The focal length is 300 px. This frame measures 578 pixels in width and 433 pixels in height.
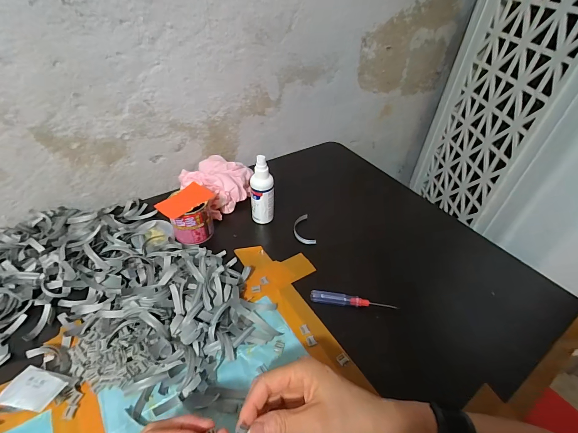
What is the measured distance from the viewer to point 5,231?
1.469ft

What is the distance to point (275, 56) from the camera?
567 millimetres

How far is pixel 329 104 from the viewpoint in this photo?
72.0 cm

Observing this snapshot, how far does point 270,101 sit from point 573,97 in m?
0.51

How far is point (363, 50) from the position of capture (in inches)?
26.83

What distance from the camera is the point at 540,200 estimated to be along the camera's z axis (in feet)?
1.83

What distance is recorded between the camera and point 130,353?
13.84 inches

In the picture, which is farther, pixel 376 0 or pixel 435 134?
pixel 435 134

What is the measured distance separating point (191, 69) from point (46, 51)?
0.627 ft

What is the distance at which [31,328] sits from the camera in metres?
0.38

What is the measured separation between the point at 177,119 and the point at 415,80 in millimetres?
751

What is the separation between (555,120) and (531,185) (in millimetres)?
121

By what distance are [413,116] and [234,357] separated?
3.118 feet

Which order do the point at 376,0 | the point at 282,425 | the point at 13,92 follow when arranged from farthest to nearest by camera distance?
1. the point at 376,0
2. the point at 13,92
3. the point at 282,425

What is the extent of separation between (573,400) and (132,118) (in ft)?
4.64

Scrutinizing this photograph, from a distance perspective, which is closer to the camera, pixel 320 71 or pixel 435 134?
pixel 320 71

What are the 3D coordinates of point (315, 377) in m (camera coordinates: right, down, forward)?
(0.024, 0.147, 0.272)

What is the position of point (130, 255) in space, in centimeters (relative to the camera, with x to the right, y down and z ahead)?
(-24.1, 5.9, 45.0)

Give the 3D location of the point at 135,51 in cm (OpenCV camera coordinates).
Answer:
(-22.9, -24.6, 44.1)

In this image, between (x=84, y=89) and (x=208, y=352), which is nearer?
(x=208, y=352)

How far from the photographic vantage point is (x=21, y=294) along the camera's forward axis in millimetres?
403

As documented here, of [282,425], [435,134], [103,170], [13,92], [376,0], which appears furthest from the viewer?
[435,134]

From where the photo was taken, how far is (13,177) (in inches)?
17.69
